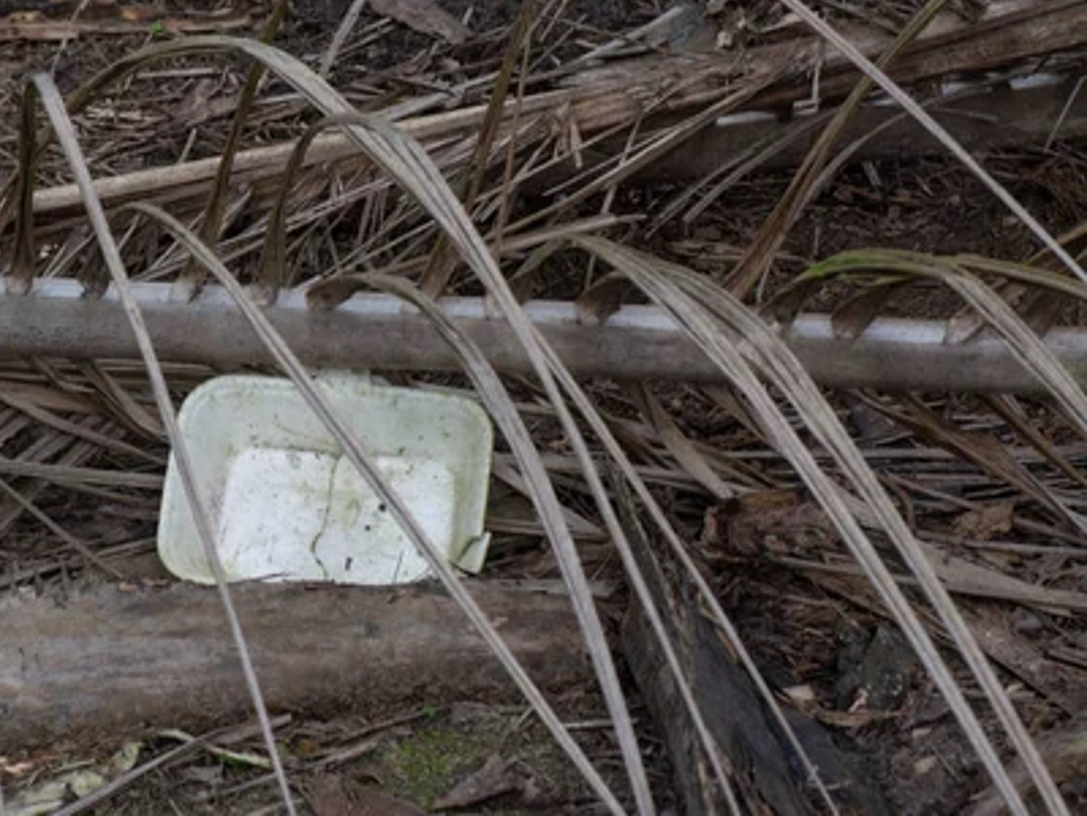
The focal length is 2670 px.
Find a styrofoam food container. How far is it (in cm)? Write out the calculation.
Pixel: (322, 488)
Opposite edges: (164, 490), (487, 474)
Span in pixels = √((487 - 164)² + (490 - 474)²) = 323 px
True span ≈ 18.0 cm
Depth = focal length × true span / span in pixels = 2670 × 18.0 / 323 = 148.8 cm
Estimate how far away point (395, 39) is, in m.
1.726
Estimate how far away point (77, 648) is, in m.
1.373
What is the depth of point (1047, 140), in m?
1.586
